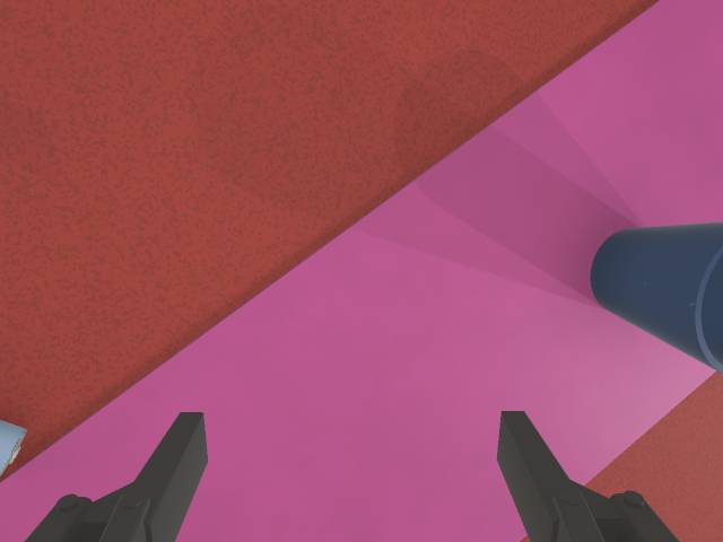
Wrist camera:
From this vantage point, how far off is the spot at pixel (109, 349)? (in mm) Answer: 232 mm
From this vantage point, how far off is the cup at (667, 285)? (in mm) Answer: 232 mm
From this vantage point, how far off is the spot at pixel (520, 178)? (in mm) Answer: 270 mm
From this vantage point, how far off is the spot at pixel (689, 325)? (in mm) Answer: 221 mm
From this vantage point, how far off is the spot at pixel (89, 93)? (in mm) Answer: 214 mm
